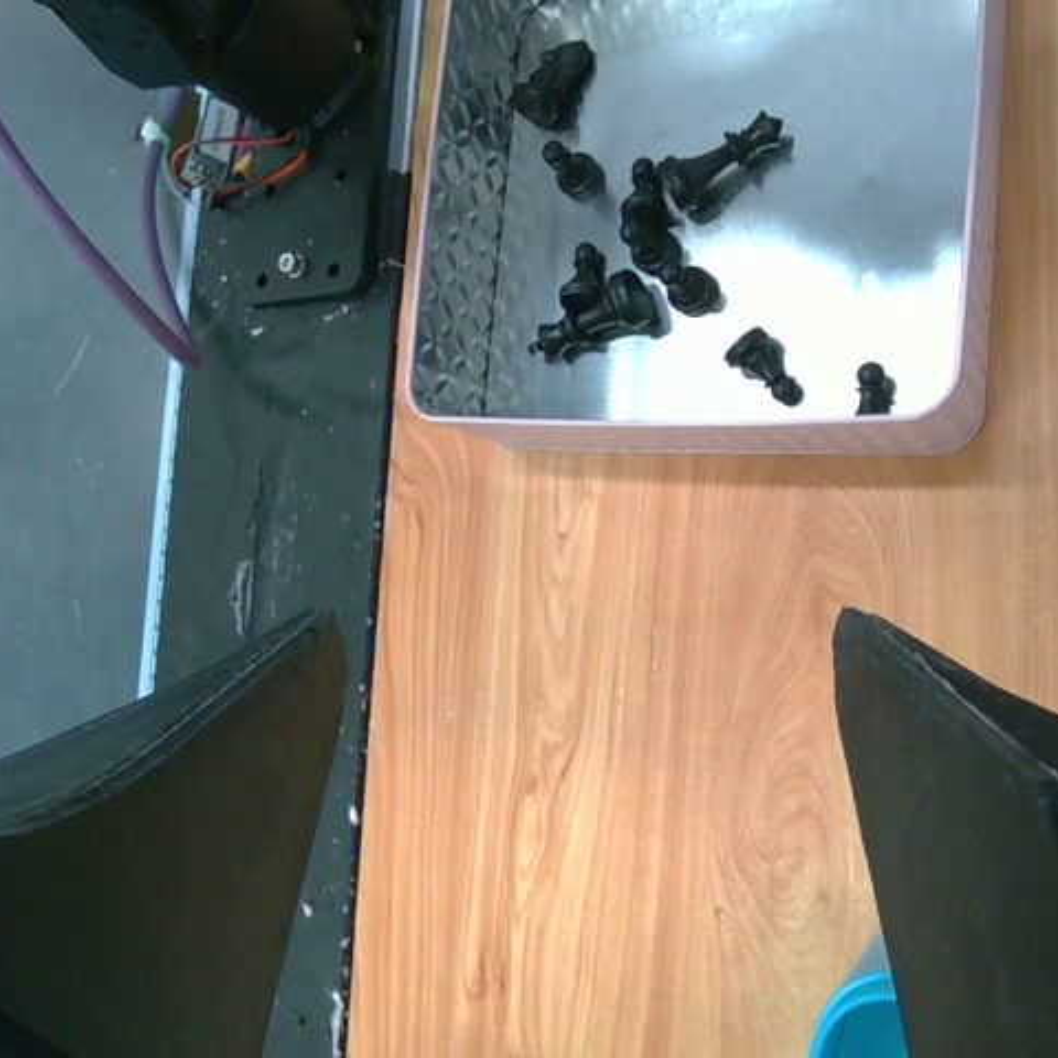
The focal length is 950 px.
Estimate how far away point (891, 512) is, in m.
0.282
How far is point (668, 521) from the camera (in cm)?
31.5
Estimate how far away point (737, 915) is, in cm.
29.2
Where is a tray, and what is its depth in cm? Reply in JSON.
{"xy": [847, 252], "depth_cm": 29.3}
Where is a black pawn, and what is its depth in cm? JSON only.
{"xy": [757, 353], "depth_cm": 29.1}
